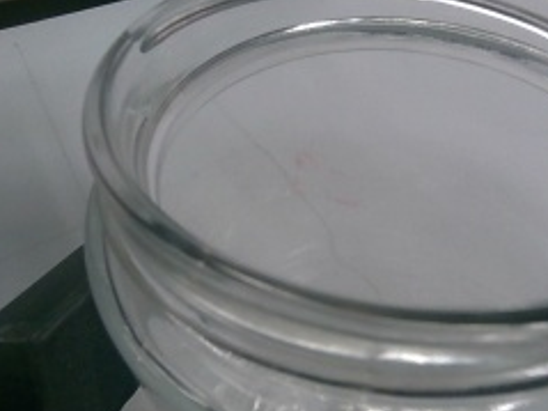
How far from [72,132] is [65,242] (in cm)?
9.4

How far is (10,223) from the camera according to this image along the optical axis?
0.272 meters

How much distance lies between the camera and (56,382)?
6.6cm

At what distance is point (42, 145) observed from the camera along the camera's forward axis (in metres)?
0.317

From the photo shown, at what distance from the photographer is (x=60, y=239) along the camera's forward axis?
0.260 metres

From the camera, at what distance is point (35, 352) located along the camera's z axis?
0.063 meters

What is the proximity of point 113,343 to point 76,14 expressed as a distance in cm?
42.9

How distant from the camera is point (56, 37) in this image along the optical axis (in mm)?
414

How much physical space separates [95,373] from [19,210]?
9.14 inches

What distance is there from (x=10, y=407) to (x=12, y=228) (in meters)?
0.228

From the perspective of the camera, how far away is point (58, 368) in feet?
0.219

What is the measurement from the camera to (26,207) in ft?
0.916

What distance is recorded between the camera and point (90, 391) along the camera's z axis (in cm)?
7.3

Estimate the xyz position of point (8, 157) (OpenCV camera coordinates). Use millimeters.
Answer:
(-155, -28, 313)

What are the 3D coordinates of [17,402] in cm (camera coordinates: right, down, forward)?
(-3.2, 2.5, 6.5)

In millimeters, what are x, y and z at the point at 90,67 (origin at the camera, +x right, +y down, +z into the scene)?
(-130, -99, 379)

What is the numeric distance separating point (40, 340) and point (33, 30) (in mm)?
424
